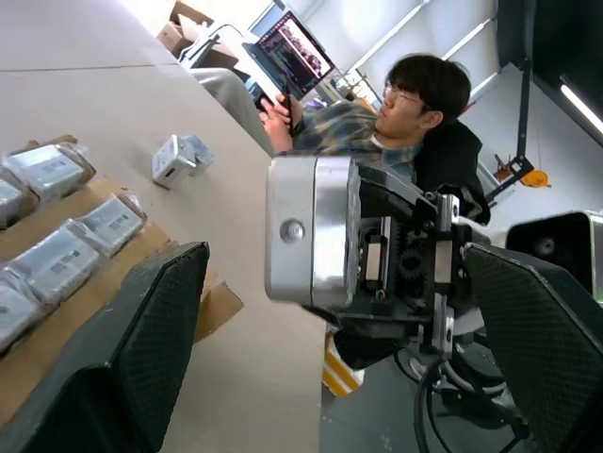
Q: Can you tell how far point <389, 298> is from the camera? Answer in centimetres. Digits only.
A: 15.7
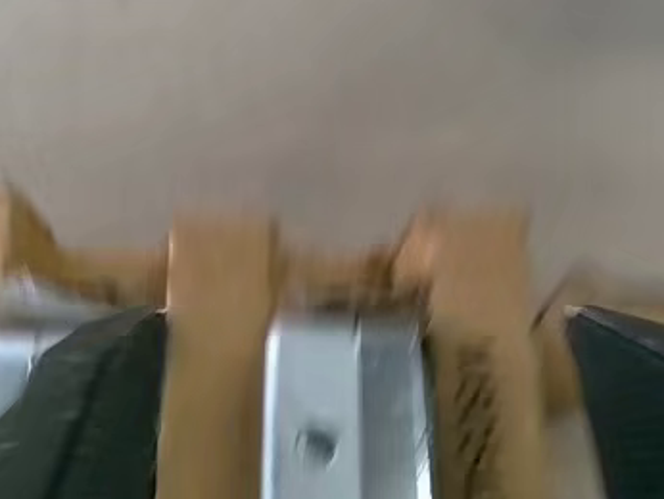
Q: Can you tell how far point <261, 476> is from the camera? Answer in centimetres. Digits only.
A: 11.8
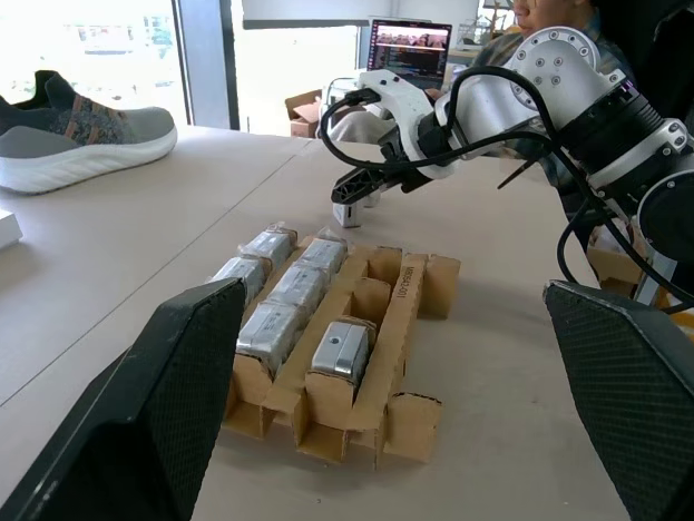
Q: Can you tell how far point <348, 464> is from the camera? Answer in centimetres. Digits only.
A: 23.1
